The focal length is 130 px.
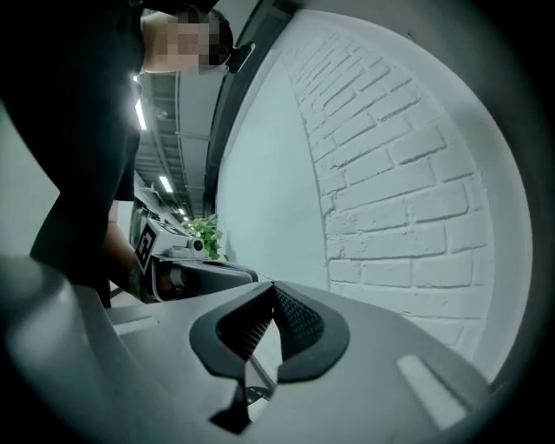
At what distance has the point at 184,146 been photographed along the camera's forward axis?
2007mm

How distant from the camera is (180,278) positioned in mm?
125

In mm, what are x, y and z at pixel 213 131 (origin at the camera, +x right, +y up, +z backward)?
(-1242, 1698, -2110)

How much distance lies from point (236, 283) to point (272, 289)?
4.6 cm

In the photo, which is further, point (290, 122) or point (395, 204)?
point (290, 122)

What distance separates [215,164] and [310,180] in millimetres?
3417

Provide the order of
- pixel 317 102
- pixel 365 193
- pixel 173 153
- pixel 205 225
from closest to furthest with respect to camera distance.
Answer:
pixel 365 193 → pixel 317 102 → pixel 205 225 → pixel 173 153

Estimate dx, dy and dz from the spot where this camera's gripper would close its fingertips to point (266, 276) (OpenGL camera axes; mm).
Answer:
(-57, -266, -591)

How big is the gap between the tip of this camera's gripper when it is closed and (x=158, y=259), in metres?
0.14

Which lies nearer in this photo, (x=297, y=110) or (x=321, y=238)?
(x=321, y=238)

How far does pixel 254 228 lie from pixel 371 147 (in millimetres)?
748

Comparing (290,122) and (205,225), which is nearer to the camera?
(290,122)

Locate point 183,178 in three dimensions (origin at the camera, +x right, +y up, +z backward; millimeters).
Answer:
(-2870, 1243, -3384)

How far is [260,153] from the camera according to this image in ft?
2.70

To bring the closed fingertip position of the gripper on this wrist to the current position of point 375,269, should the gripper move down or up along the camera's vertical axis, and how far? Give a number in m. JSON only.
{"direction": "down", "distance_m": 0.064}

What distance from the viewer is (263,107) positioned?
84.4 cm

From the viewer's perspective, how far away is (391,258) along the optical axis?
22.5 cm

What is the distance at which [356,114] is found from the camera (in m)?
0.28

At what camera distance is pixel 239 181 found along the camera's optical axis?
4.055 feet

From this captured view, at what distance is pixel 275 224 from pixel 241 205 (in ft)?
2.03

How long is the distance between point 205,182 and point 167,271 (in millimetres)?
4382

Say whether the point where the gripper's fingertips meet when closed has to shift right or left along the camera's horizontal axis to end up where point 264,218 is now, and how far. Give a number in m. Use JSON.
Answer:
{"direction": "left", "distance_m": 0.067}

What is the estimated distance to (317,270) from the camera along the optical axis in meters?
0.40

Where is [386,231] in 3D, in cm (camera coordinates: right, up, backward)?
(23.7, -2.6, -24.0)

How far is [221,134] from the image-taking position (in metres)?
2.25

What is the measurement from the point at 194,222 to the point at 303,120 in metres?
1.44

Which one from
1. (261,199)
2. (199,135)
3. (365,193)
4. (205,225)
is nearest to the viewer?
(365,193)
